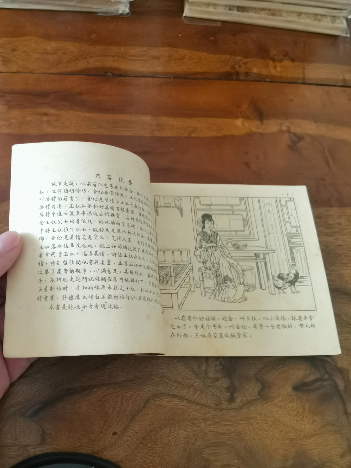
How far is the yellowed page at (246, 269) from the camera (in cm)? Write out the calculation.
Opposite edges: (159, 273), (325, 273)
Real size ≈ 11.6 cm
Size in pixels = 325 - 159 = 166 px
Focal length ≈ 360 px
Depth = focal length · real size / size in pixels = 360 · 11.6 / 166 = 25.2 cm
